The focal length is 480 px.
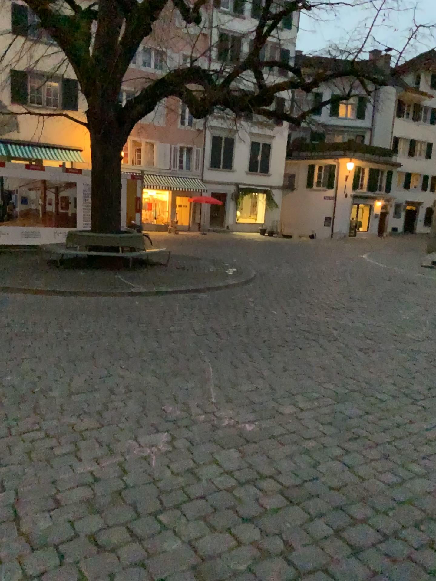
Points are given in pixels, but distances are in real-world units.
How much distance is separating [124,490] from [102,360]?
2137mm

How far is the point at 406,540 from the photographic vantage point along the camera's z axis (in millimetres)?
2092

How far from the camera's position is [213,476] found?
2.52m

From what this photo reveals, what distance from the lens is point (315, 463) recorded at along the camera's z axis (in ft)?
8.95

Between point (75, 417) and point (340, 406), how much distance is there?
1919 mm

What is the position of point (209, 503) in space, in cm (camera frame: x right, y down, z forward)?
(-4, 104, 227)

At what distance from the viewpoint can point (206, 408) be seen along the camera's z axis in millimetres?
3434

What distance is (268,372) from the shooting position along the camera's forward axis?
170 inches

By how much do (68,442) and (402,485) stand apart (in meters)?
1.88

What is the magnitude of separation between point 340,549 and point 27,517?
1.35 m

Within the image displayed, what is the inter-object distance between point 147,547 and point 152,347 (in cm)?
297

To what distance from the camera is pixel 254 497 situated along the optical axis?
2.35 meters

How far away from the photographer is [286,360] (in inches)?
183

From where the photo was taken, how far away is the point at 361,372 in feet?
14.6

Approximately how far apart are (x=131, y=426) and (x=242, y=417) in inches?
29.9

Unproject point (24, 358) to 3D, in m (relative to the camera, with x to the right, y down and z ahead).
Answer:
(-1.72, 0.67, 4.31)

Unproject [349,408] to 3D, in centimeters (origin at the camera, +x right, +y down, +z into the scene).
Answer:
(99, 93, 358)

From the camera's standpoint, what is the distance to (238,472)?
2.57m
